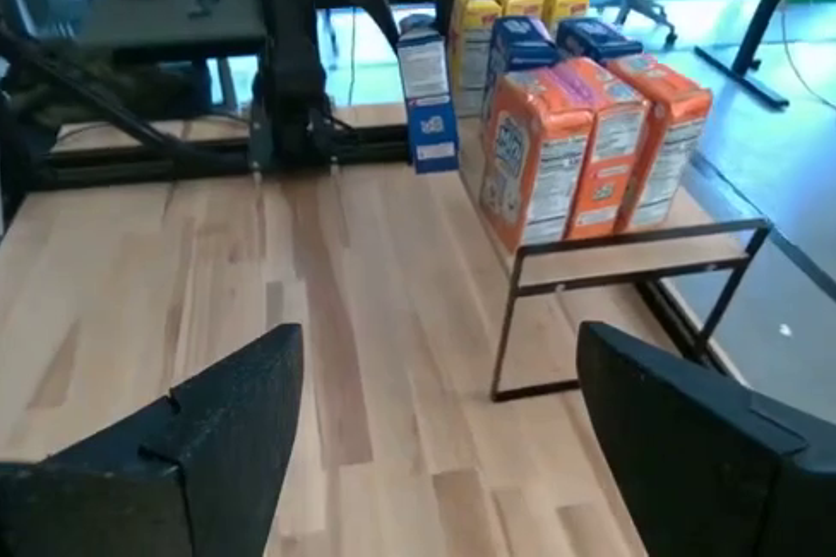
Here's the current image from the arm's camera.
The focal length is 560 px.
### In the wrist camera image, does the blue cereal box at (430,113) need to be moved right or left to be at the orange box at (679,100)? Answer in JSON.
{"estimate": "right"}

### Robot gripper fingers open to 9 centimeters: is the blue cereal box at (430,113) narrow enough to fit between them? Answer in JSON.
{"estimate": true}

